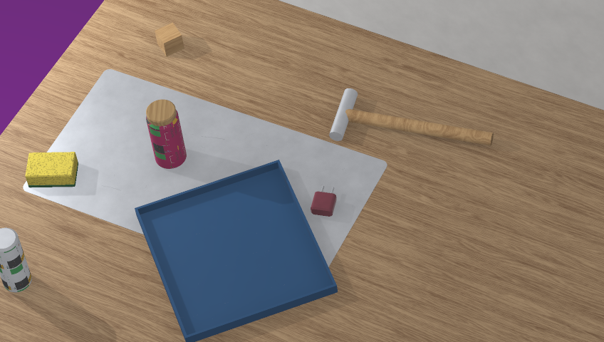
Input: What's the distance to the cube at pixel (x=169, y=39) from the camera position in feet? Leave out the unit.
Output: 12.7
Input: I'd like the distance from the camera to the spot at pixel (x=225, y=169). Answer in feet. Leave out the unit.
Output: 12.2
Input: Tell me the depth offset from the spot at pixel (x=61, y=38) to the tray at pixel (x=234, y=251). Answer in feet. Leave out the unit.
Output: -5.2
